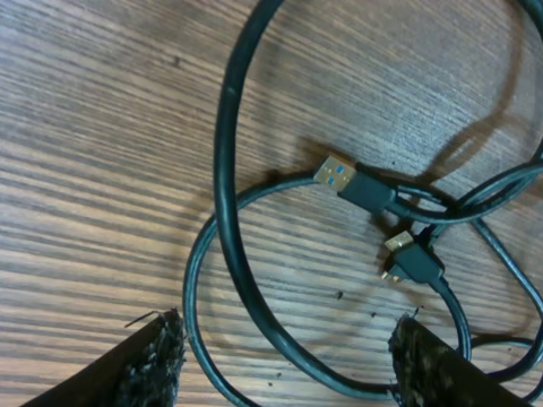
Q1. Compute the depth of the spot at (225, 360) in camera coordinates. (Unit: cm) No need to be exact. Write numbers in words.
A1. Nineteen centimetres

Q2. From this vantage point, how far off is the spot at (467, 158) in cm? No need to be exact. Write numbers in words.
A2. Sixteen centimetres

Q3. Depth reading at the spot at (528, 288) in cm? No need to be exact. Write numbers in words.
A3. Twenty centimetres

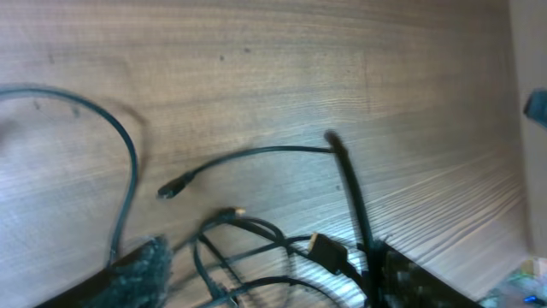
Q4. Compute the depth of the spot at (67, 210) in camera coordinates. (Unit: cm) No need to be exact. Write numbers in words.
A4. Twenty-four centimetres

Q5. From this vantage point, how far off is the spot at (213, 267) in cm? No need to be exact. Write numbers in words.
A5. Thirty centimetres

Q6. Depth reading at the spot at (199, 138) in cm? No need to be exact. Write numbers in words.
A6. Twenty-nine centimetres

